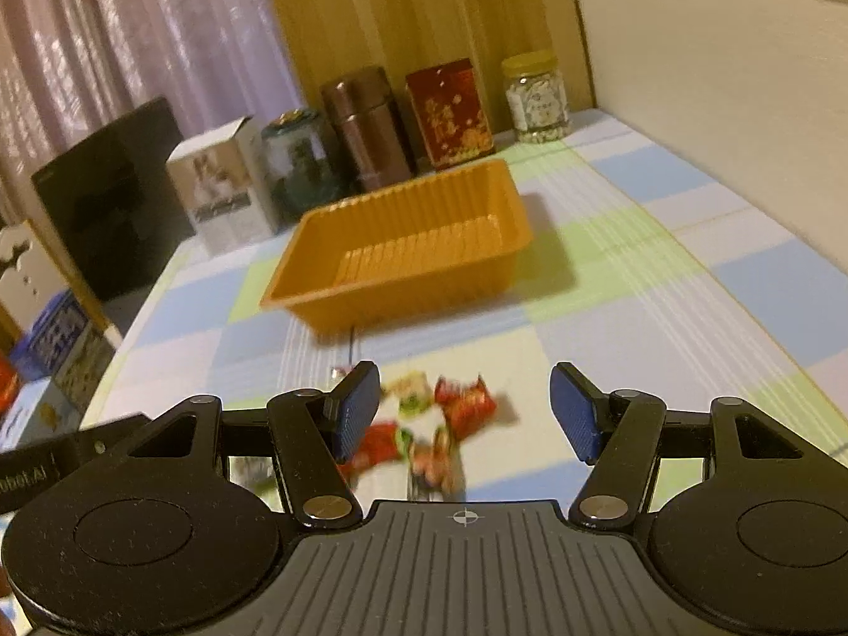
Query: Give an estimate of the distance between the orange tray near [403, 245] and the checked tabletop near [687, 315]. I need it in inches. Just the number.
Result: 13.8
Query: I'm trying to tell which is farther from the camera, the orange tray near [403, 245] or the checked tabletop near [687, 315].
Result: orange tray
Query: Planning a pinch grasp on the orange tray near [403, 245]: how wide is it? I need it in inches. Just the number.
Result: 10.8
